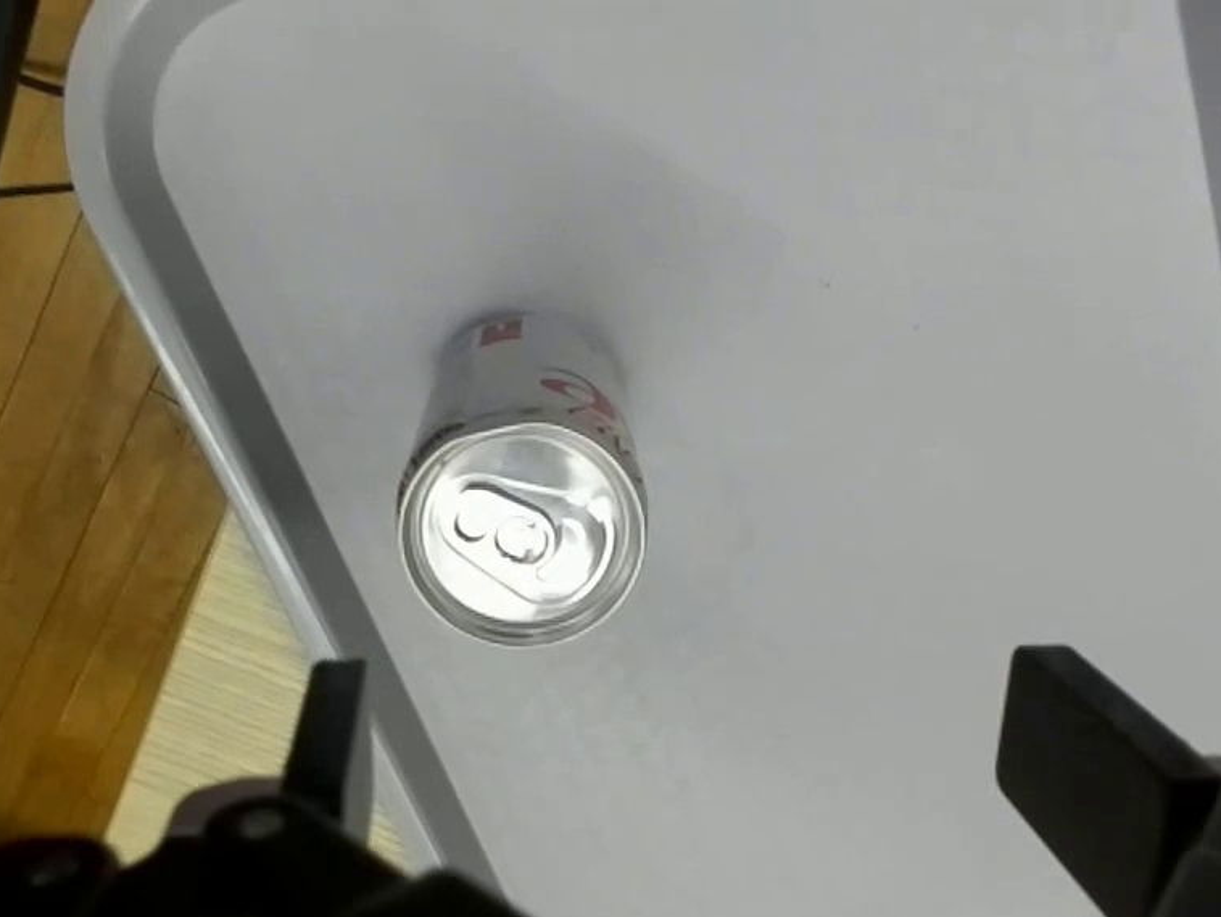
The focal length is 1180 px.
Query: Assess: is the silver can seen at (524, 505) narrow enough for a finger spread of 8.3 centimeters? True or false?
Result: true
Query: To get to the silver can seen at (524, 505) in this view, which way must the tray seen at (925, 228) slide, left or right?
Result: left
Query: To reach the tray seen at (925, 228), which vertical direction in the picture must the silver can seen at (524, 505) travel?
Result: up
